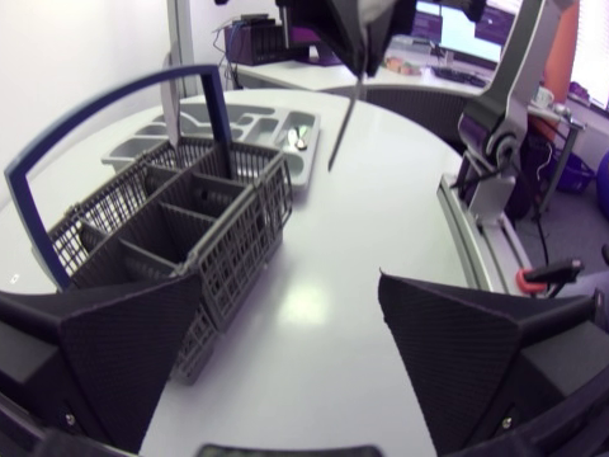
> Range to the surface at (270, 278)? [centimeters] Tell me briefly.
It's 30.7 cm away.
> How far is the surface at (401, 317) from where the picture was taken? [centimeters] Tell me briefly.
About 8.5 cm.
> What depth does the camera see the surface at (165, 196) at? [centimeters] Tell me briefly.
Roughly 22.9 cm from the viewpoint.
> Kindly provide the distance between the surface at (412, 114) and the surface at (174, 18). [centimeters] Tell me briefly.
It's about 189.2 cm.
> How far away does the surface at (501, 179) sit from the point where this was shot? [centimeters] Tell me briefly.
Roughly 29.5 cm.
> Which is at less depth: the surface at (174, 18) or the surface at (283, 194)? Tell me briefly.
Looks like the surface at (283, 194).
> How much is the distance from the surface at (501, 179) to the surface at (270, 278)? [centimeters] Tell me briefly.
Looks like 30.5 cm.
> The surface at (412, 114) is how far from the camera? [centimeters] Tell me briefly.
Somewhere near 202.9 cm.
